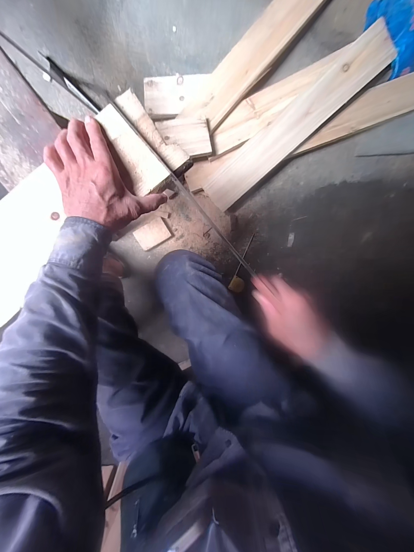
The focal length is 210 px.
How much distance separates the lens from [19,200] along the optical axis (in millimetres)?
318

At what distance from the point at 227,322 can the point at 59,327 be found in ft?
0.813

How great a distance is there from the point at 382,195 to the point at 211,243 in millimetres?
682

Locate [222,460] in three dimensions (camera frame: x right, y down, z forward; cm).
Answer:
(2.0, 24.8, 28.6)

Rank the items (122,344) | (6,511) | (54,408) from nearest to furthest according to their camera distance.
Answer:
(6,511) < (54,408) < (122,344)

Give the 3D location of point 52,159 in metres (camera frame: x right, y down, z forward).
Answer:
(-0.214, -0.161, 0.294)

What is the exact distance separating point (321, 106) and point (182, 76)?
1.589 feet

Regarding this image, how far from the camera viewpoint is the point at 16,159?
13.06 inches

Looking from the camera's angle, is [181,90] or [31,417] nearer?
[31,417]

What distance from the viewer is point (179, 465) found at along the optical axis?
1.063ft

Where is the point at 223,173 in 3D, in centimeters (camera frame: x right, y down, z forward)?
(5.9, -35.4, 73.2)

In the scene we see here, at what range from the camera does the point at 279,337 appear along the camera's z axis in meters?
0.337

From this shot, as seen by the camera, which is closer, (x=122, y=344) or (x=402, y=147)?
(x=122, y=344)

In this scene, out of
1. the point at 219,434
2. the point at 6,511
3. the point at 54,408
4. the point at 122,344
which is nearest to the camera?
the point at 6,511

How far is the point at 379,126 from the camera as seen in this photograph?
2.561 ft

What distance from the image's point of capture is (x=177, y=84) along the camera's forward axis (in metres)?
0.733

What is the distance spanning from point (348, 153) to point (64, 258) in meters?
1.006

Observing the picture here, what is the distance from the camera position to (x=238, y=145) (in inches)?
28.81

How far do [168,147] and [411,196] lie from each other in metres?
0.978

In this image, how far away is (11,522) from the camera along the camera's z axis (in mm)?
165

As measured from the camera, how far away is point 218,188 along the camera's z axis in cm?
74.2

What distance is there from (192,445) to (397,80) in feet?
4.124

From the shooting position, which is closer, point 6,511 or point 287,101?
point 6,511
